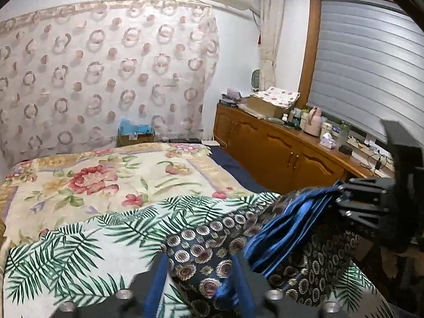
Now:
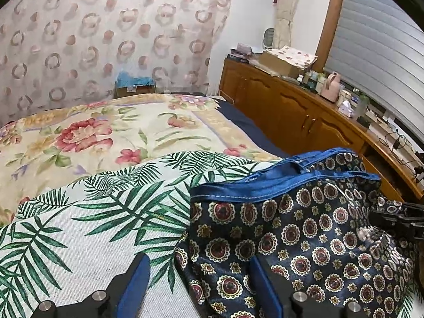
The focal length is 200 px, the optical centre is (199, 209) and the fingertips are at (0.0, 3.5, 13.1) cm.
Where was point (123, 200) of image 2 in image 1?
[133, 225]
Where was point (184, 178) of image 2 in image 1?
[175, 214]
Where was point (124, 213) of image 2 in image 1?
[134, 232]
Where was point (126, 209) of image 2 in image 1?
[135, 230]
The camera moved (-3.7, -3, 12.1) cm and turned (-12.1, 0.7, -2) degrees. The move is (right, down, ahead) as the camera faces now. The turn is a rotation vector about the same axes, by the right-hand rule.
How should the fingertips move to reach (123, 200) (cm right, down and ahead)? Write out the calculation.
Match in image 1: (133, 225)
Lens distortion: too large to triangulate
Estimated depth ≈ 15.1 cm
Right of the camera ≈ -6.0 cm
Down from the camera ≈ -0.7 cm
From the fingertips = (right, down, depth) - fingertips = (-6.0, -0.7, 15.1) - (0.0, 3.5, 13.1) = (-6.0, -4.2, 2.0) cm
If I closed now, would that point be between the fingertips? no
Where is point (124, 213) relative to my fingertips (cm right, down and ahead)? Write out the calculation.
Match in image 1: (134, 232)
Lens distortion: too large to triangulate
Estimated depth ≈ 14.3 cm
Right of the camera ≈ -5.6 cm
Down from the camera ≈ 0.3 cm
From the fingertips = (right, down, depth) - fingertips = (-5.6, 0.3, 14.3) - (0.0, 3.5, 13.1) = (-5.6, -3.2, 1.2) cm
If I closed now, would that point be between the fingertips? no
